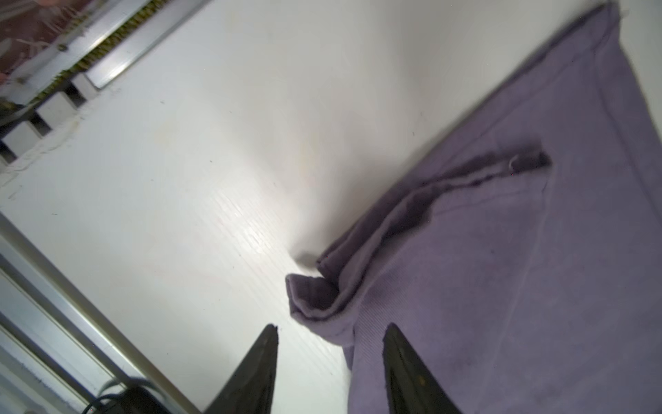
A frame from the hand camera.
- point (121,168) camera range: 13.8 cm
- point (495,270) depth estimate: 15.6 cm
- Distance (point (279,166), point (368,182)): 5.6 cm
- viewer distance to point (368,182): 14.8 cm
